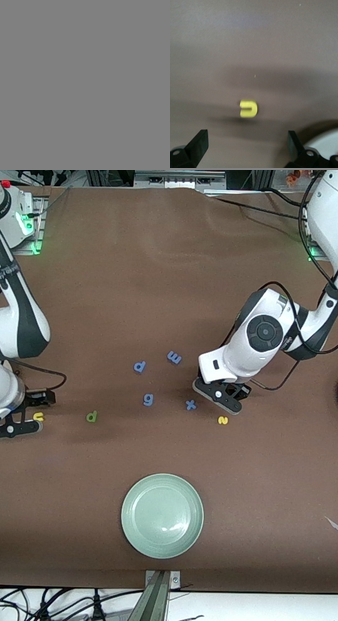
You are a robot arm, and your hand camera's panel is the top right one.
1. How far does the spot at (x=224, y=122) lie from the point of view of this shot (cm)? Digits only.
20.4
2. How far does the camera sit from the spot at (x=173, y=158) (cm)? Digits only.
10.0
3. Range to the spot at (x=281, y=24) (cm)? Digits only.
17.0
4. Is the spot at (x=185, y=124) less than 40 centimeters out from the lens?
Yep.
5. Calculate the distance from the spot at (x=173, y=158) to the spot at (x=224, y=122). Report lengths in cm. Digits only.
10.6
6. please estimate depth for the spot at (x=300, y=122)
Report lengths in cm. Digits only.
20.3
7. How far is the spot at (x=185, y=124) located from the spot at (x=302, y=49) (cm)? Digits only.
20.1
8. Could you tell me how far apart the spot at (x=300, y=122) and the spot at (x=191, y=113) really are (cm)? Digits only.
16.3
